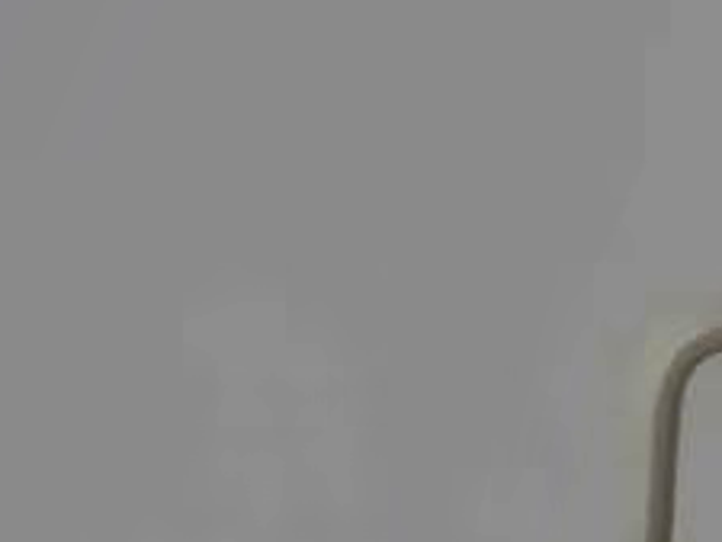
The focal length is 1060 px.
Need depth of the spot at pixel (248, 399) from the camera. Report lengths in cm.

Roughly 51.4 centimeters.

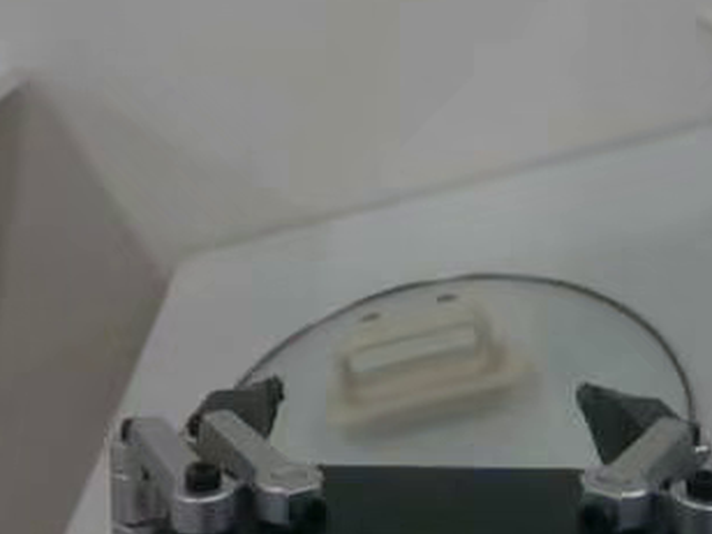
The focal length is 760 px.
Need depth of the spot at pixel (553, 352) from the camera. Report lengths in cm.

Roughly 45.0 centimeters.

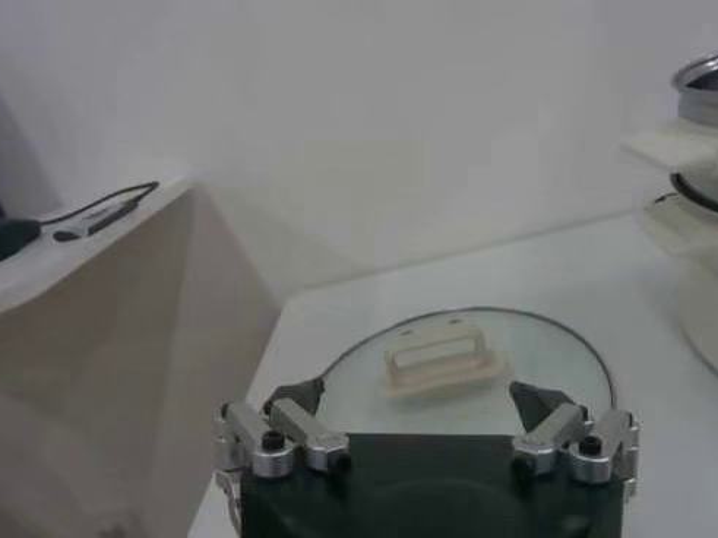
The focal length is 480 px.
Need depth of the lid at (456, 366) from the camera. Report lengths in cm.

Roughly 40.2 centimeters.

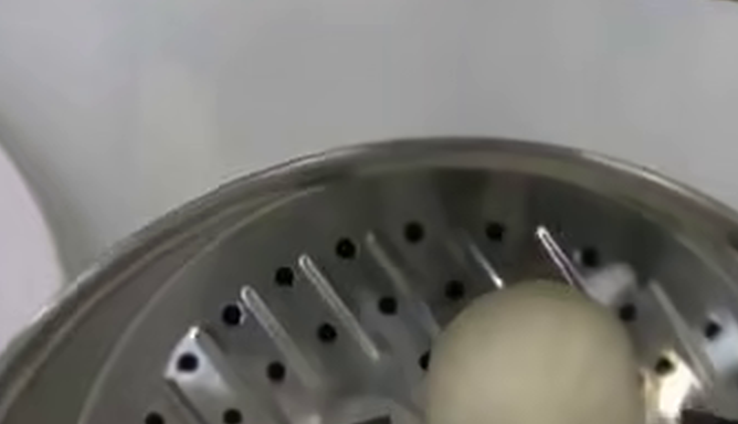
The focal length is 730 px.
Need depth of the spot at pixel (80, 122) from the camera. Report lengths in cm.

Roughly 41.8 centimeters.

